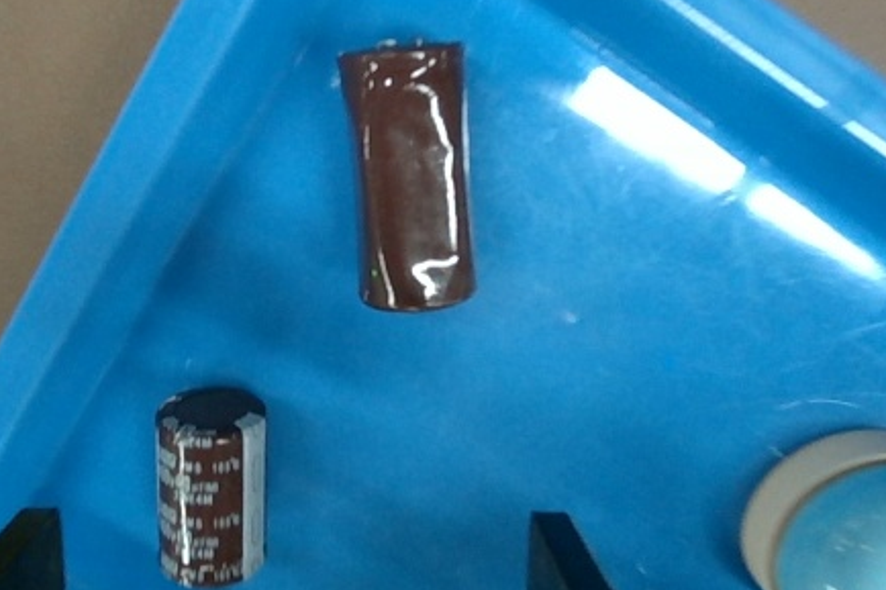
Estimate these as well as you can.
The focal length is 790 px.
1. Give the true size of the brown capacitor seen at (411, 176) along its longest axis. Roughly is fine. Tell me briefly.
Approximately 6 cm.
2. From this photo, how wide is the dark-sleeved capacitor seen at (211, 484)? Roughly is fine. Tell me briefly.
Maybe 3 cm.
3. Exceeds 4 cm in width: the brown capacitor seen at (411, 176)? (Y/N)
N
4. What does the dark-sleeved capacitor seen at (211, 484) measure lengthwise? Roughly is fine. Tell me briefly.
About 5 cm.
